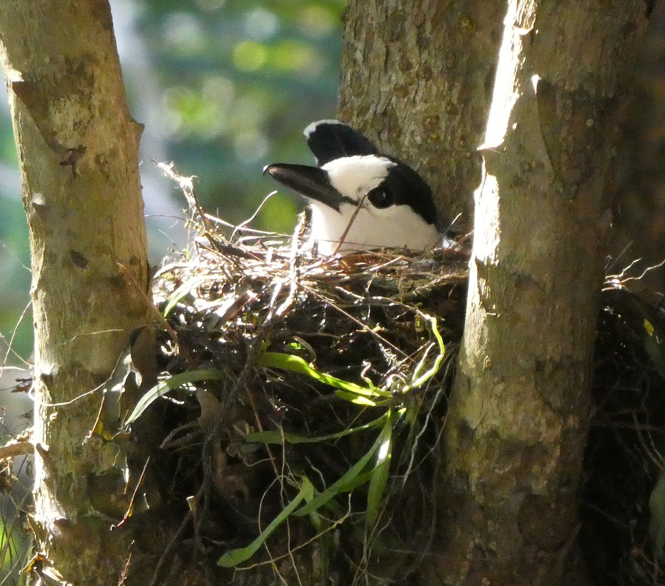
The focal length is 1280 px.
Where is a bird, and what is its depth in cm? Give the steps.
Pixel: (359, 194)
Endpoints: (272, 163), (438, 243)
Apparent size = sqrt((438 - 272)^2 + (243 - 163)^2) = 184 px
Real size: about 7.4 cm
Distance from the camera = focal length * real size / apparent size = 1280 * 7.4 / 184 = 51.5 cm
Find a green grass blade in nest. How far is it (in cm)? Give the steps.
Pixel: (305, 439)
Endpoints: (245, 440), (382, 423)
Apparent size = sqrt((382 - 245)^2 + (440 - 423)^2) = 138 px
Real size: about 4.3 cm
Distance from the camera = focal length * real size / apparent size = 1280 * 4.3 / 138 = 39.9 cm
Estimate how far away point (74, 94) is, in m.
0.381
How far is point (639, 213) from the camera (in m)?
0.503
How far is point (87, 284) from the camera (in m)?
0.391
